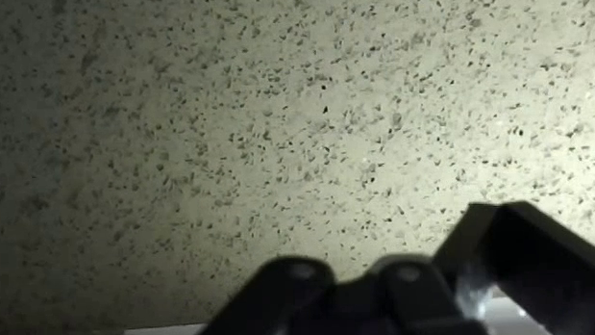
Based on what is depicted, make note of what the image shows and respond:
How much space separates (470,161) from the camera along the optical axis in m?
0.387

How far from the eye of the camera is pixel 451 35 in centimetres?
38.5

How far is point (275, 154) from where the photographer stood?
1.354 feet

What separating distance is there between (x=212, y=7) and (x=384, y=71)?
4.20 inches

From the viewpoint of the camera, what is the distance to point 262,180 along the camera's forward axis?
1.362 feet

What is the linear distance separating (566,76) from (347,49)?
12.2 cm

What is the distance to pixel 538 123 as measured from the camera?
377mm

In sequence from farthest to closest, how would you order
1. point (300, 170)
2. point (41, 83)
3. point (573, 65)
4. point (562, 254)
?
point (41, 83) → point (300, 170) → point (573, 65) → point (562, 254)

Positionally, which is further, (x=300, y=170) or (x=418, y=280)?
(x=300, y=170)

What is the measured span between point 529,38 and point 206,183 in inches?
7.96

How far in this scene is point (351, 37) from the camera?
0.398 metres

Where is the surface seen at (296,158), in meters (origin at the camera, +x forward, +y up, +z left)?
(0.410, 0.005, 0.000)

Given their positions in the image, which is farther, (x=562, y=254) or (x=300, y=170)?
(x=300, y=170)

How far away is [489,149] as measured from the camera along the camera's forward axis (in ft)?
1.260

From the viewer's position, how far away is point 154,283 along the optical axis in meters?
0.435

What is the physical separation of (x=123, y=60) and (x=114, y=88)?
0.057ft

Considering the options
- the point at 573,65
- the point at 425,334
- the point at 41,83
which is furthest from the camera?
the point at 41,83

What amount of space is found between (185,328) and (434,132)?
188 mm

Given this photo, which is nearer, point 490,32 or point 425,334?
point 425,334

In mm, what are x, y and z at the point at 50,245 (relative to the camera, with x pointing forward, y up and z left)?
(449, -48, 149)

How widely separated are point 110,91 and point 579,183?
0.276m

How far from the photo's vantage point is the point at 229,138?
41.8 centimetres

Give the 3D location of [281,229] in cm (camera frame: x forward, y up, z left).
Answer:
(41.5, -3.6, 0.9)
